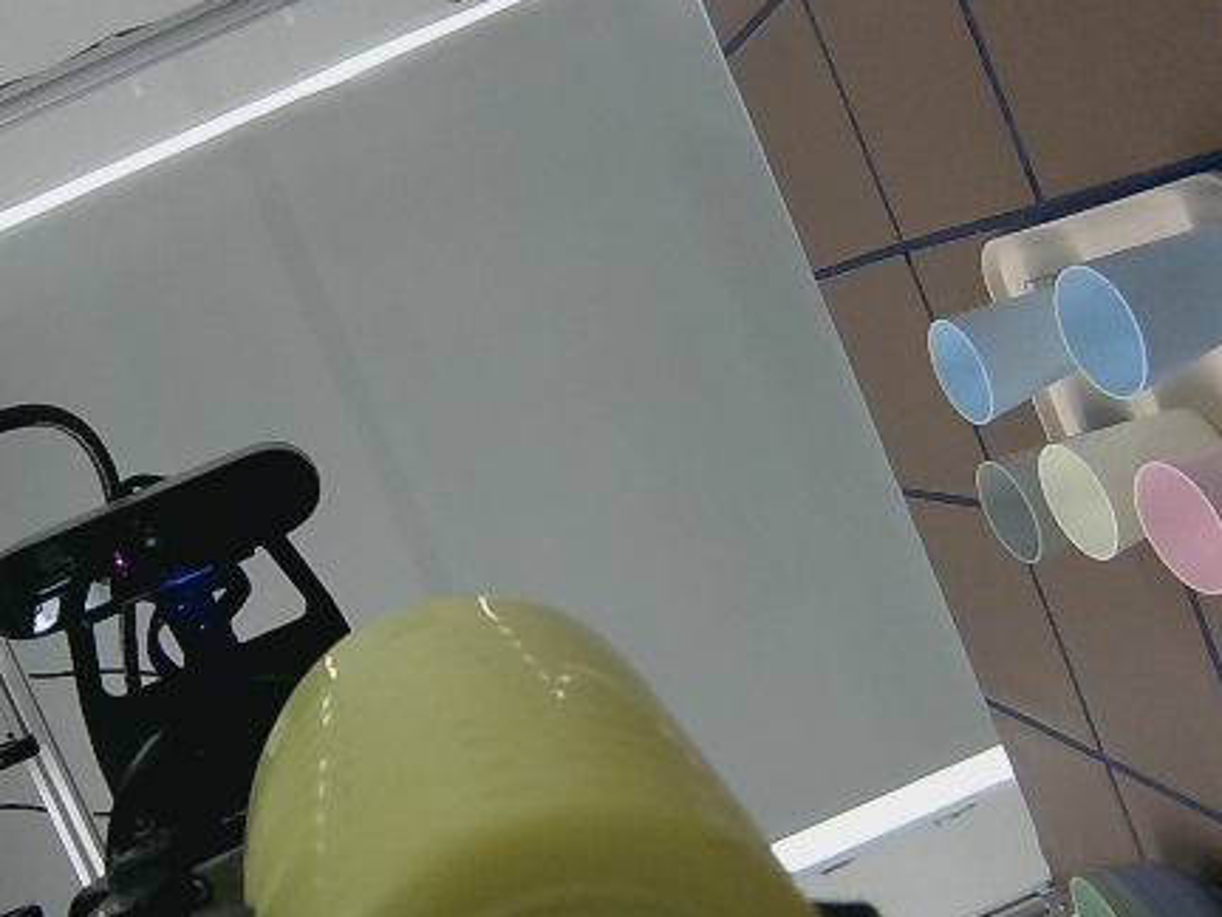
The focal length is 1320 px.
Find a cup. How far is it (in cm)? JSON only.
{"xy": [1144, 309], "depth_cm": 65.6}
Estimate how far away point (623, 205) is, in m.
2.381
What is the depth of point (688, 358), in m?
2.409
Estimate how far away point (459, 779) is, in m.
0.131
